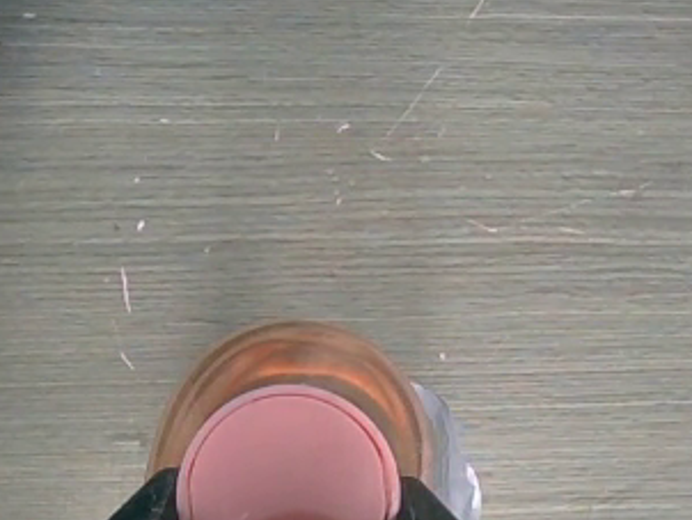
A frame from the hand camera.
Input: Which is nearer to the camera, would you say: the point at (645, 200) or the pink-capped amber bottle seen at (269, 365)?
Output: The pink-capped amber bottle seen at (269, 365), by the look of it.
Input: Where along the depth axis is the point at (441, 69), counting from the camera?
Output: Approximately 14.4 inches.
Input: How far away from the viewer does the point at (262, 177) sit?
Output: Roughly 13.8 inches.
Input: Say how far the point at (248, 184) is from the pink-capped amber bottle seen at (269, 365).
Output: Roughly 7.6 inches in a straight line.
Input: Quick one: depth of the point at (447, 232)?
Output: 14.0 inches from the camera.
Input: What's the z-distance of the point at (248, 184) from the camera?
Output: 13.7 inches from the camera.
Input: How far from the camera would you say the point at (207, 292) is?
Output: That's 13.3 inches.
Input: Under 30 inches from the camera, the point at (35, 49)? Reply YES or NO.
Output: YES
